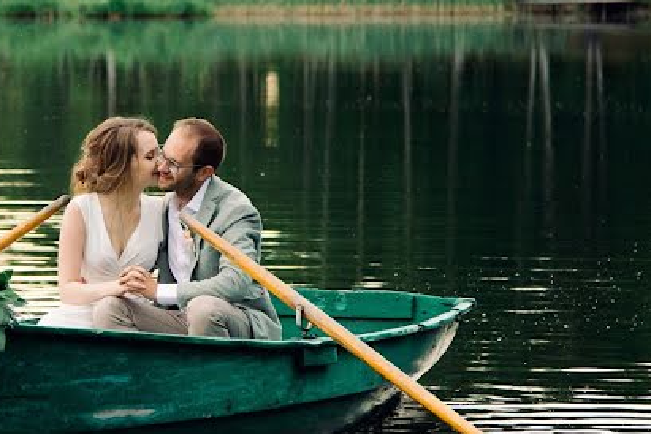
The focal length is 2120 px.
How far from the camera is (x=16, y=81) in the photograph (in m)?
39.2

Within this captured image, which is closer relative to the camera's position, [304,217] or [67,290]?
[67,290]

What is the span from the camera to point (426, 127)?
97.3 ft

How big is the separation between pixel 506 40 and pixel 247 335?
146 ft

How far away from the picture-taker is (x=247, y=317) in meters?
10.2

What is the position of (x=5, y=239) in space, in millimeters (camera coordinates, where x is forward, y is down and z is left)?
(10843, 118, 1648)

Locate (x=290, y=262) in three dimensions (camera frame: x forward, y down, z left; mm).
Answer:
(16656, 355, 274)

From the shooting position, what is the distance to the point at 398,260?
16839mm

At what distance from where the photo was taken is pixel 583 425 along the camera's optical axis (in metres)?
11.0

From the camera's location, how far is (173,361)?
30.6ft

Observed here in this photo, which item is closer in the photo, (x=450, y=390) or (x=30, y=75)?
(x=450, y=390)

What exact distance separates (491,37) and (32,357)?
156 ft

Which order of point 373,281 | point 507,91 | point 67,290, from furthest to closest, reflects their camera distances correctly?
point 507,91 > point 373,281 > point 67,290

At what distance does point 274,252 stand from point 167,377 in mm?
7861

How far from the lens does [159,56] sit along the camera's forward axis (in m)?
47.1

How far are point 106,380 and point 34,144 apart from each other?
1822 cm

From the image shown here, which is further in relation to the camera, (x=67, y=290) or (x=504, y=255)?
(x=504, y=255)

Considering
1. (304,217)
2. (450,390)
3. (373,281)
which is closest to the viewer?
(450,390)

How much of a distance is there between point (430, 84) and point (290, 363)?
28212 mm

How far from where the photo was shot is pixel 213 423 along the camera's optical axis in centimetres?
967

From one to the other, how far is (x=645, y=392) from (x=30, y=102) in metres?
23.2

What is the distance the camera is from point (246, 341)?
9.54m

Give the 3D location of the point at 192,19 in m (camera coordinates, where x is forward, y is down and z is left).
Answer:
(70.50, -6.57, 4.43)
